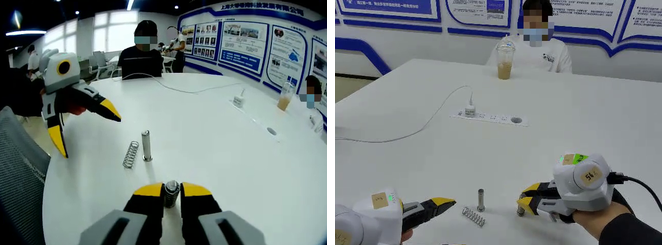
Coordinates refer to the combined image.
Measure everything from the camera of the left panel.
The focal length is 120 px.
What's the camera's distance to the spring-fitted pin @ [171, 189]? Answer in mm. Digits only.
103
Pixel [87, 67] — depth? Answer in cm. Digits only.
326.2
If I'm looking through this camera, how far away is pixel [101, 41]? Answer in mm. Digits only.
3239
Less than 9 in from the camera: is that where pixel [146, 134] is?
yes
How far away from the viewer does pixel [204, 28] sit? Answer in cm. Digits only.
246.7
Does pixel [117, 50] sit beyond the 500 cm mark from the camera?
no
